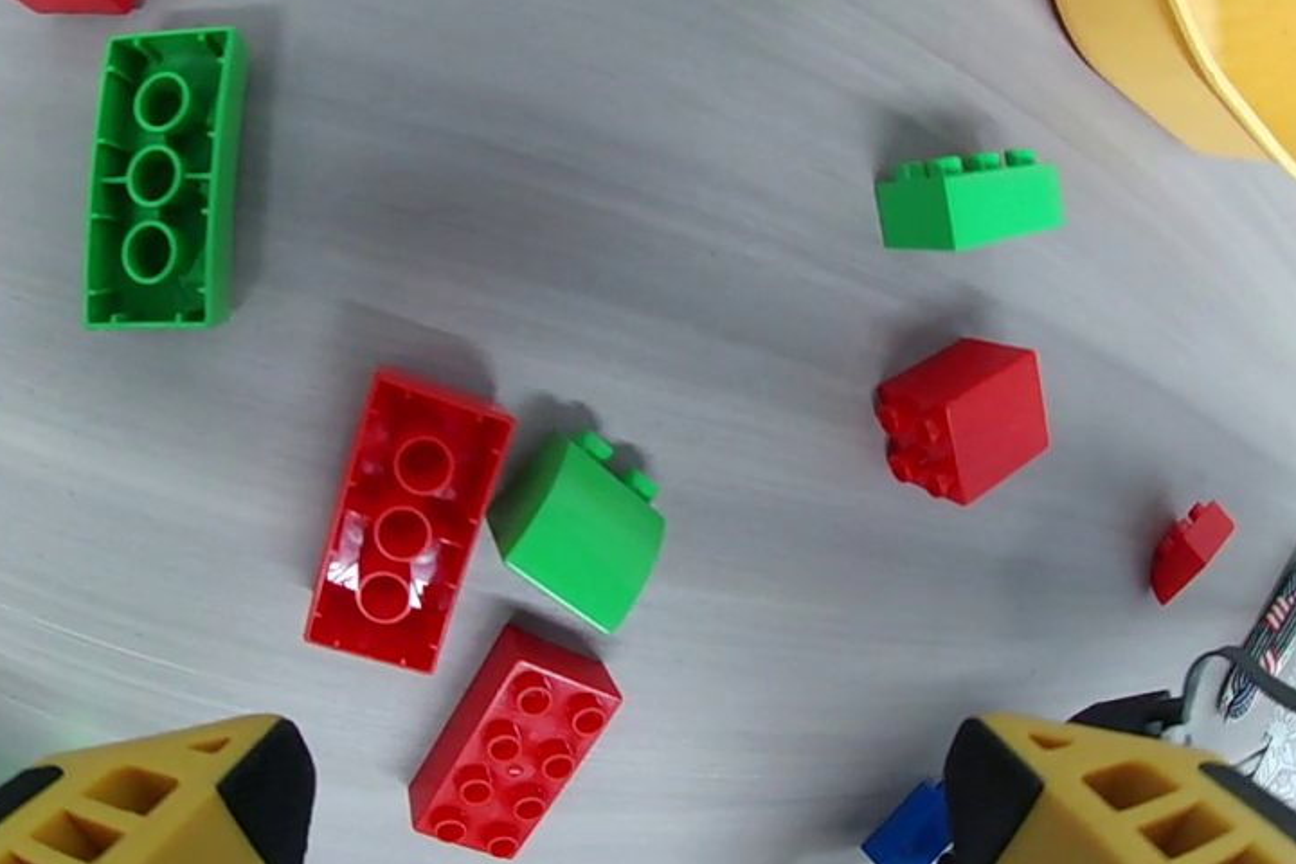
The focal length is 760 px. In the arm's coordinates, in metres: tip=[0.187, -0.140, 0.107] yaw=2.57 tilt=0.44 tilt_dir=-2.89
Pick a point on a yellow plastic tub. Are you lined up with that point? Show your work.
Yellow plastic tub: at (1122, 9)
Going straight down, the gripper lands at: (484, 546)
Gap right in the image ≈ 0.187 m
Gap up in the image ≈ 0.166 m
Image right, in the arm's axes = (cos(yaw), sin(yaw)) = (cos(2.57), sin(2.57)) = (-0.841, 0.541)
Image up, in the arm's axes = (-sin(yaw), cos(yaw)) = (-0.541, -0.841)
Move = gap right * image right + gap up * image up = 0.187 * (-0.841, 0.541) + 0.166 * (-0.541, -0.841) = (-0.247, -0.038) m
Target = tip + move = (0.187, -0.140) + (-0.247, -0.038) = (-0.060, -0.178) m
Distance to move = sqrt((-0.247)^2 + (-0.038)^2) = 0.250 m
Lined up (within 0.02 m)? 0.250 >= 0.02, so no
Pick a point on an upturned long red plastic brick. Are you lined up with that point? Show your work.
Upturned long red plastic brick: at (407, 519)
Going straight down, the gripper lands at: (484, 546)
Gap right in the image ≈ -0.020 m
Gap up in the image ≈ 0.014 m
Image right, in the arm's axes = (cos(yaw), sin(yaw)) = (cos(2.57), sin(2.57)) = (-0.841, 0.541)
Image up, in the arm's axes = (-sin(yaw), cos(yaw)) = (-0.541, -0.841)
Move = gap right * image right + gap up * image up = -0.020 * (-0.841, 0.541) + 0.014 * (-0.541, -0.841) = (0.009, -0.023) m
Target = tip + move = (0.187, -0.140) + (0.009, -0.023) = (0.196, -0.163) m
Distance to move = sqrt(0.009^2 + (-0.023)^2) = 0.025 m
Lined up (within 0.02 m)? 0.025 >= 0.02, so no
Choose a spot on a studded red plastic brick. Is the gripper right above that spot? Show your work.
Studded red plastic brick: at (515, 740)
Going straight down, the gripper lands at: (484, 546)
Gap right in the image ≈ 0.002 m
Gap up in the image ≈ -0.045 m
Image right, in the arm's axes = (cos(yaw), sin(yaw)) = (cos(2.57), sin(2.57)) = (-0.841, 0.541)
Image up, in the arm's axes = (-sin(yaw), cos(yaw)) = (-0.541, -0.841)
Move = gap right * image right + gap up * image up = 0.002 * (-0.841, 0.541) + (-0.045) * (-0.541, -0.841) = (0.023, 0.039) m
Target = tip + move = (0.187, -0.140) + (0.023, 0.039) = (0.210, -0.101) m
Distance to move = sqrt(0.023^2 + 0.039^2) = 0.045 m
Lined up (within 0.02 m)? 0.045 >= 0.02, so no
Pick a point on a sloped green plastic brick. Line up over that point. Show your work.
Sloped green plastic brick: at (578, 530)
Going straight down, the gripper lands at: (484, 546)
Gap right in the image ≈ 0.016 m
Gap up in the image ≈ 0.013 m
Image right, in the arm's axes = (cos(yaw), sin(yaw)) = (cos(2.57), sin(2.57)) = (-0.841, 0.541)
Image up, in the arm's axes = (-sin(yaw), cos(yaw)) = (-0.541, -0.841)
Move = gap right * image right + gap up * image up = 0.016 * (-0.841, 0.541) + 0.013 * (-0.541, -0.841) = (-0.020, -0.002) m
Target = tip + move = (0.187, -0.140) + (-0.020, -0.002) = (0.167, -0.142) m
Distance to move = sqrt((-0.020)^2 + (-0.002)^2) = 0.02010 m
Lined up before moving (within 0.02 m)? 0.02010 >= 0.02, so no
